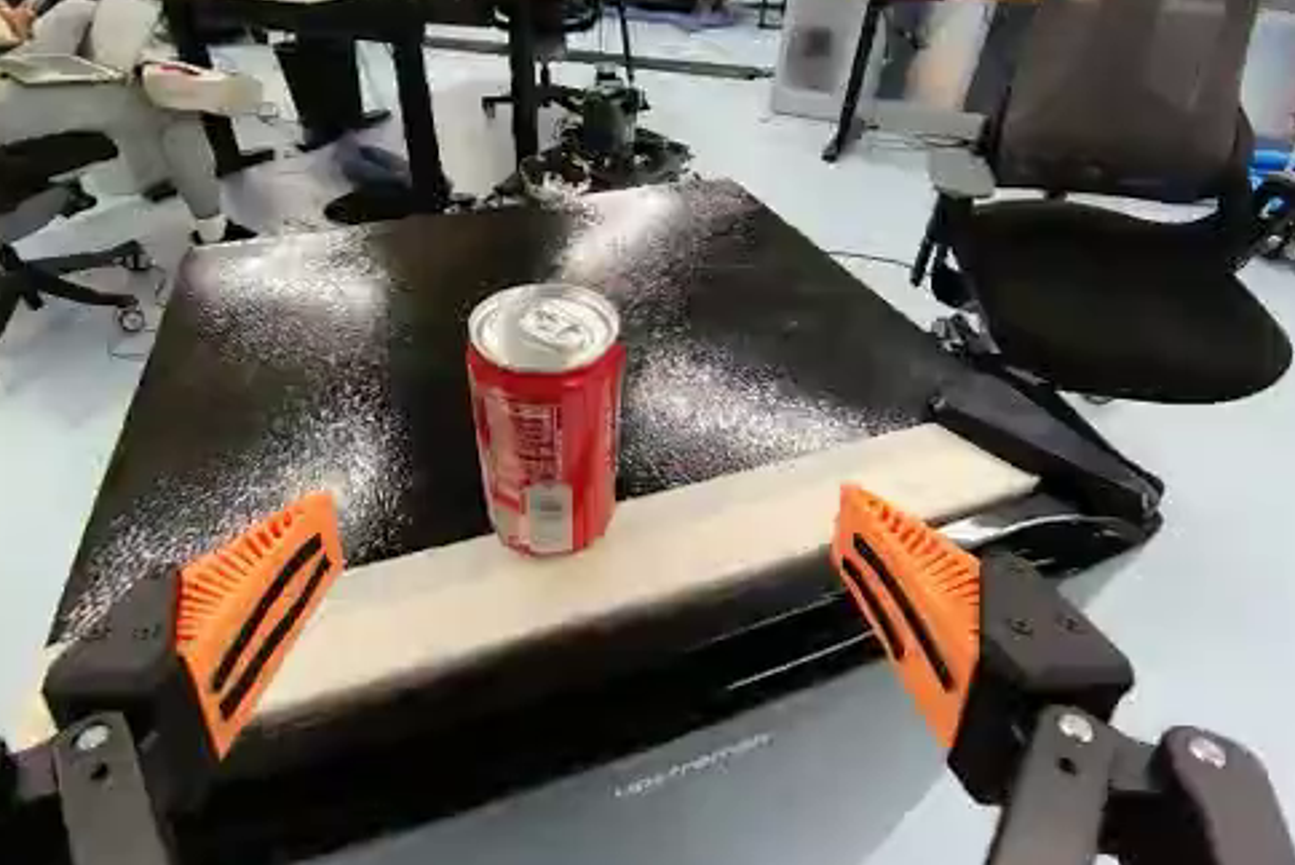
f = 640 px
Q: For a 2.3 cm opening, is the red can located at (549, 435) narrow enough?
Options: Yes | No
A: No
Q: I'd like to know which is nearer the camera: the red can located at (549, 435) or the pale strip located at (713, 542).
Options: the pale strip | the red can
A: the red can
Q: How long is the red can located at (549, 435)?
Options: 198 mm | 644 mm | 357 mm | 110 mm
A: 110 mm
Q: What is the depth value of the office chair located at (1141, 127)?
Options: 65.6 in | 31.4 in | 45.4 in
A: 45.4 in
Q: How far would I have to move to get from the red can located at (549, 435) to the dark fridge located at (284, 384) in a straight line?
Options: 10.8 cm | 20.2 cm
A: 20.2 cm
